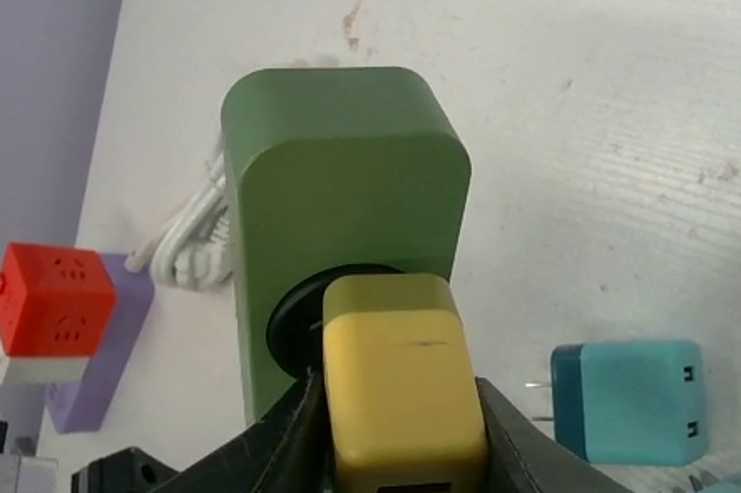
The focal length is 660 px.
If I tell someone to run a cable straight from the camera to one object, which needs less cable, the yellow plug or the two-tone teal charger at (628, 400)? the yellow plug
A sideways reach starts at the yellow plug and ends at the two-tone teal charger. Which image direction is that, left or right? right
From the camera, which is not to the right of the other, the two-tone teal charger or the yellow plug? the yellow plug
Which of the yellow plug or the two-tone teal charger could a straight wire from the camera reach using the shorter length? the yellow plug
